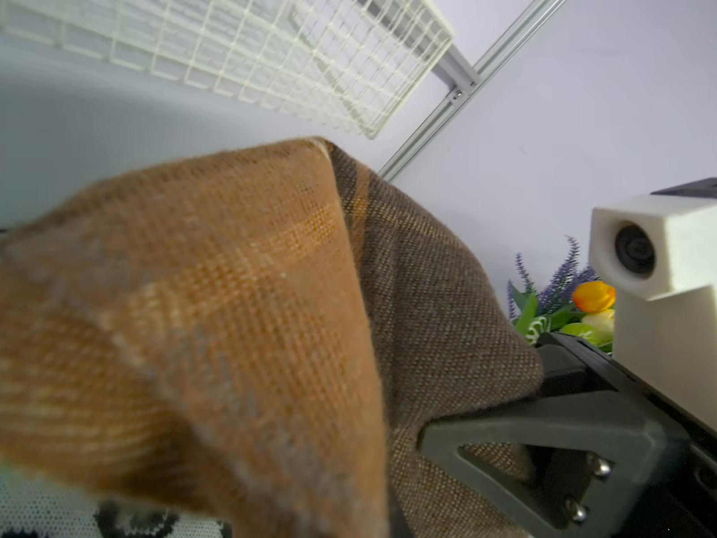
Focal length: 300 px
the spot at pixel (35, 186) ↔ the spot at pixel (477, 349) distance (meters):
0.413
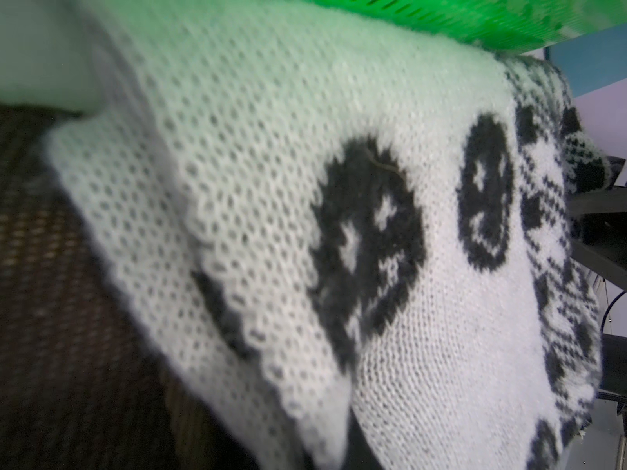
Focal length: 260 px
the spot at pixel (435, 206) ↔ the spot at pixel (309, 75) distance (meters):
0.065
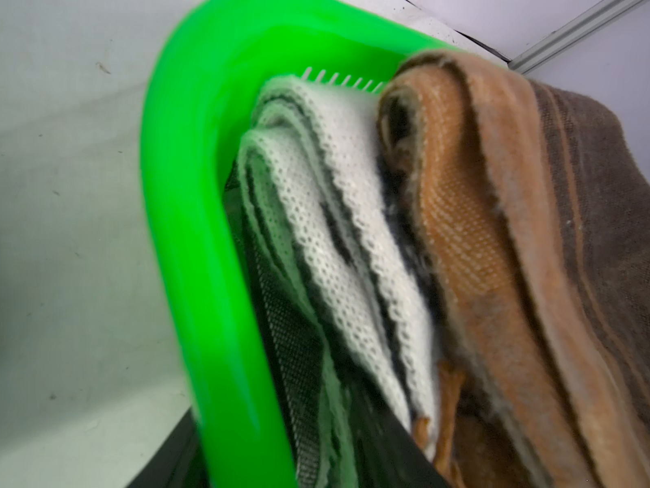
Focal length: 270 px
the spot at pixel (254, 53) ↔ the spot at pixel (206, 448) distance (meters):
0.106
